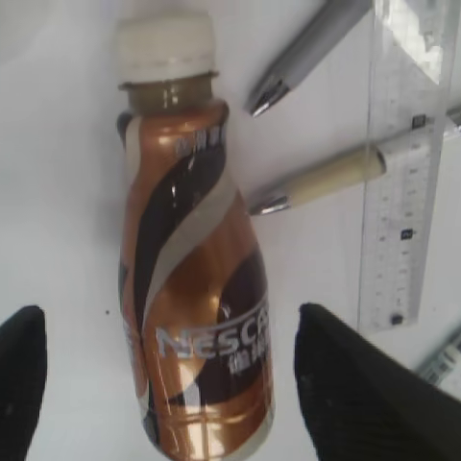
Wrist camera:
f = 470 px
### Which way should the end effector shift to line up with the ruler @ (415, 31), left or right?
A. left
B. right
B

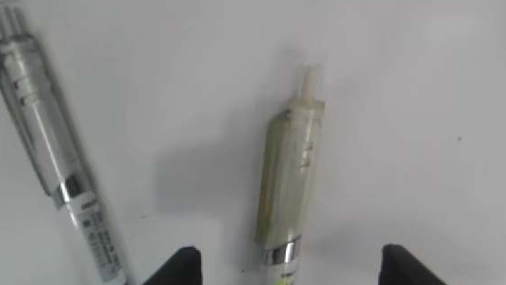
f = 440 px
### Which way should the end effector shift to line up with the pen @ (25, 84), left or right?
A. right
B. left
B

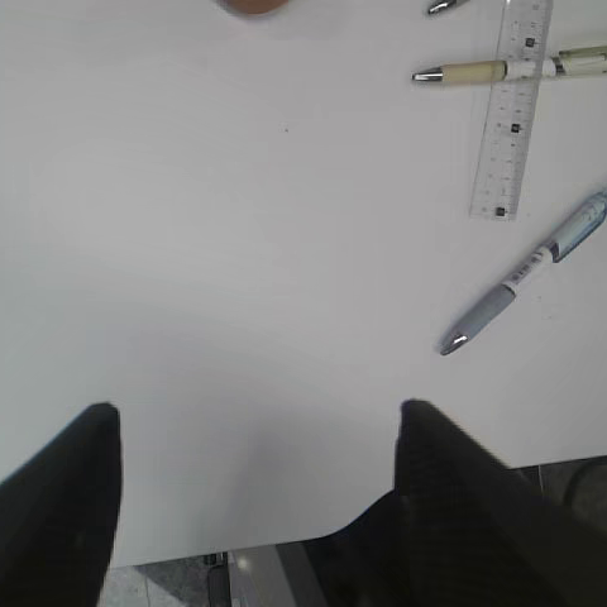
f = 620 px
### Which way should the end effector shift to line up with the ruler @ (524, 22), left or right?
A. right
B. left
A

